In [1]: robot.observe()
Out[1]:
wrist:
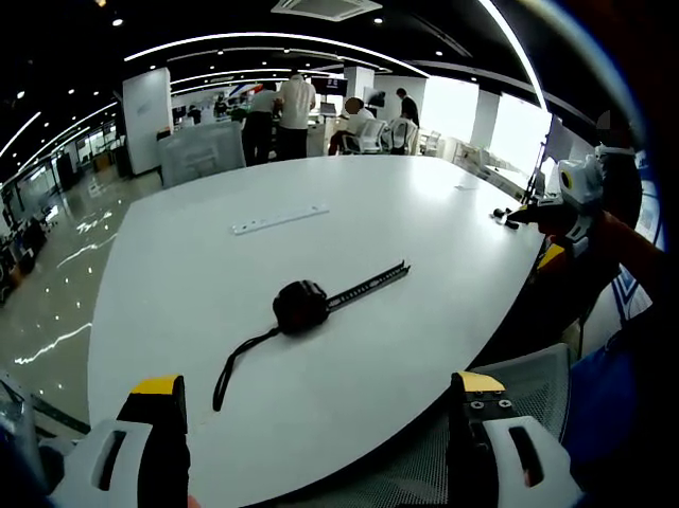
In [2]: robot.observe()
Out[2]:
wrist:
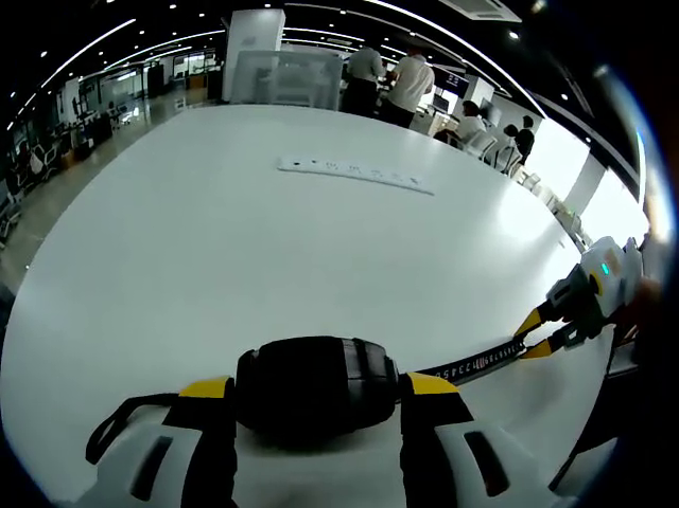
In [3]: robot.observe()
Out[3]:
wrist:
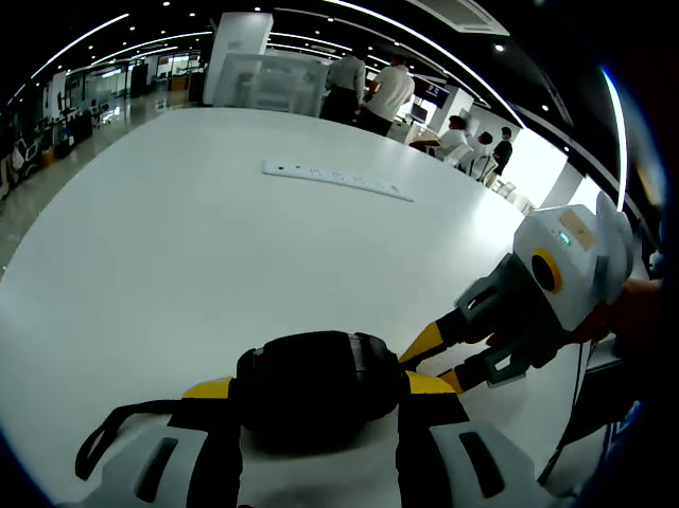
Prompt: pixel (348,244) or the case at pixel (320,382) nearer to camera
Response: the case at pixel (320,382)

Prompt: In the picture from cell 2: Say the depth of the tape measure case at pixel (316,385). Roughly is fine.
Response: 3 inches

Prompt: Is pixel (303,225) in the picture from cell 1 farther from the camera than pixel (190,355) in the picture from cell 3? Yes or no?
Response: yes

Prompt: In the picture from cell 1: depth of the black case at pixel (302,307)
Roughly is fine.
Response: 13 inches

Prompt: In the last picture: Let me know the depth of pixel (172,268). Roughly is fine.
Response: 7 inches

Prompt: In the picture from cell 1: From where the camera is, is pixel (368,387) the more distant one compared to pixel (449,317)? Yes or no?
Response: no

